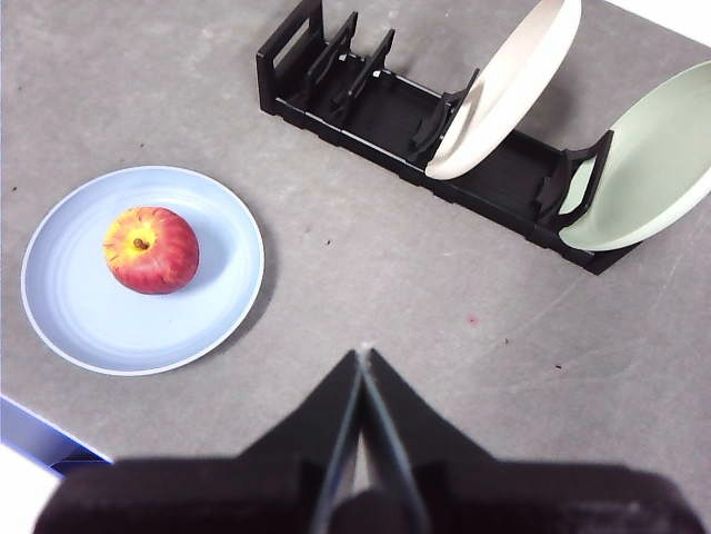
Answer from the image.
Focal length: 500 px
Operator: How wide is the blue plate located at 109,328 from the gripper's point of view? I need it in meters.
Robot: 0.20 m
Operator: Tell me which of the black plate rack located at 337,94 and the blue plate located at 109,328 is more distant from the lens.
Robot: The black plate rack
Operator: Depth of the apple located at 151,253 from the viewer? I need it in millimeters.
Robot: 402 mm
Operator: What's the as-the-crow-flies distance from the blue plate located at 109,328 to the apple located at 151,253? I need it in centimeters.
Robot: 9 cm
